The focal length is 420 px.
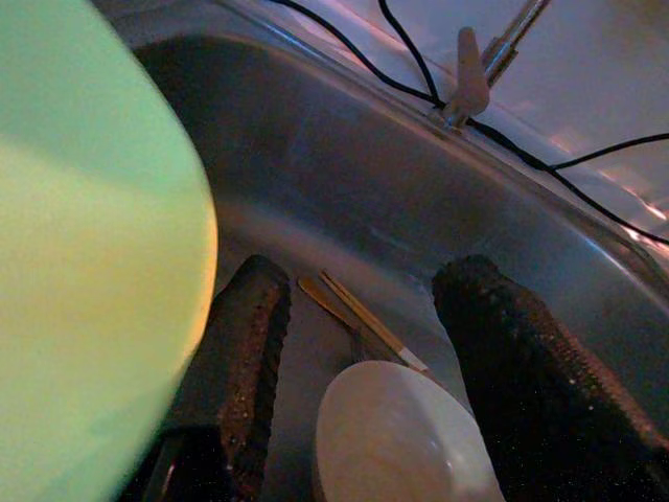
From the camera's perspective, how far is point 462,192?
16.31 inches

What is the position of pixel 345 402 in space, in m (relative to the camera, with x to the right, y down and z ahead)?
(0.007, 0.107, 0.286)

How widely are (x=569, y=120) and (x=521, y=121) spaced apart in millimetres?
53

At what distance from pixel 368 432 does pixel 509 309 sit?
26.2 cm

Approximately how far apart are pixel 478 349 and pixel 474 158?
13.95 inches

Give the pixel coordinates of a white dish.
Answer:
[397, 440]

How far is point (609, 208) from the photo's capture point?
1.666 ft

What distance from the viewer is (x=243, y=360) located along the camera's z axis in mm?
63

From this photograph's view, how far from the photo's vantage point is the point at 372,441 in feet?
1.00

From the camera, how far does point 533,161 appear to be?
47.4cm

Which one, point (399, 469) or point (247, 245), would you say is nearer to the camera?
point (399, 469)

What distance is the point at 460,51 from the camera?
36.0cm

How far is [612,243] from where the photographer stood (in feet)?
1.41

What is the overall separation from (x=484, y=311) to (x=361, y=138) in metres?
0.33

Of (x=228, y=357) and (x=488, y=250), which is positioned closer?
(x=228, y=357)

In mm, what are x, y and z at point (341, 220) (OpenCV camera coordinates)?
(7, -28, 433)

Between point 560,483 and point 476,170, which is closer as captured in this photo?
point 560,483

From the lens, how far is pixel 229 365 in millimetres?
61
